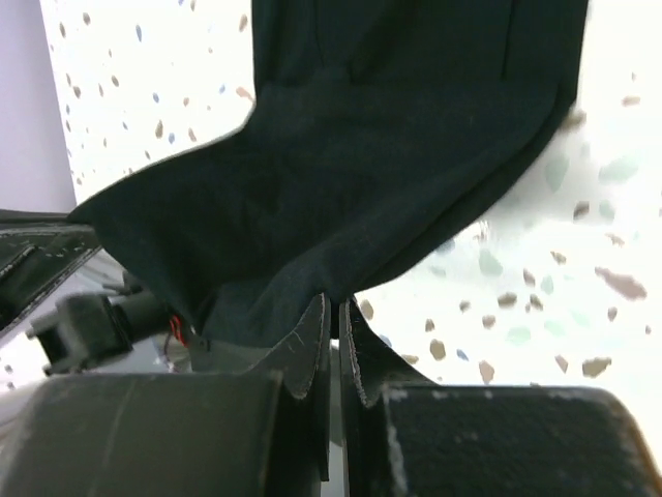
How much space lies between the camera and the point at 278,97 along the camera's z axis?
35.1 cm

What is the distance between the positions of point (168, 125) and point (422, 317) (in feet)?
1.20

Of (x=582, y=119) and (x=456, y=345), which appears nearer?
(x=582, y=119)

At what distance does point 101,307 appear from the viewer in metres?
0.47

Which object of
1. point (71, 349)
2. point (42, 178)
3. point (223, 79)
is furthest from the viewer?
point (42, 178)

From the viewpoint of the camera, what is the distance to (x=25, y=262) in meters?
0.22

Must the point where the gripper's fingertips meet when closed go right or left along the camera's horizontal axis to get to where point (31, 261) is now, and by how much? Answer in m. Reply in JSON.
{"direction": "left", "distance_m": 0.167}

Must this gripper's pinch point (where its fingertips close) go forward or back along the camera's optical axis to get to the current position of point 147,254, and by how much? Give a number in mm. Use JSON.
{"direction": "forward", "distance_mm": 87}

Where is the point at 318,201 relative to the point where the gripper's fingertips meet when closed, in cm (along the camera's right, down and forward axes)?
(-1.5, -6.0, 16.8)

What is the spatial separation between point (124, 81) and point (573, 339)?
558 mm

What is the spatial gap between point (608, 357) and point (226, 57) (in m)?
0.41

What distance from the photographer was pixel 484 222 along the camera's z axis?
28.5 centimetres

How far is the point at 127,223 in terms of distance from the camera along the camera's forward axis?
236 mm

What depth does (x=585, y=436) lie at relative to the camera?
0.101ft

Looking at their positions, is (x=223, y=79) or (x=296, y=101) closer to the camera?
(x=296, y=101)

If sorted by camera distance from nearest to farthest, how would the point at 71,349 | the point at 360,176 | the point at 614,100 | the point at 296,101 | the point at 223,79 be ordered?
the point at 614,100
the point at 360,176
the point at 296,101
the point at 223,79
the point at 71,349

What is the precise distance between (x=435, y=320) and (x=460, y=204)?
114 millimetres

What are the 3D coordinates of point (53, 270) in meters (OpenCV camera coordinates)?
(-0.161, 0.009, 0.226)

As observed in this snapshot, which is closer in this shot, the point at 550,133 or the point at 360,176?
the point at 550,133

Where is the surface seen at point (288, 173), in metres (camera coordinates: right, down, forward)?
(-0.043, -0.068, 0.339)

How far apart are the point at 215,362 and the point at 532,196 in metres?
0.43

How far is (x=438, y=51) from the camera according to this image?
266 millimetres

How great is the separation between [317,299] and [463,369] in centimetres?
22.5

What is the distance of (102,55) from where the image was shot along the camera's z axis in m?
0.52

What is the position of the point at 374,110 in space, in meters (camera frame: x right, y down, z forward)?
(0.026, -0.108, 0.302)

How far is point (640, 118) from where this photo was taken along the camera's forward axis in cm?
22.0

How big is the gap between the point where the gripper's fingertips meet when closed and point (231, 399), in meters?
0.12
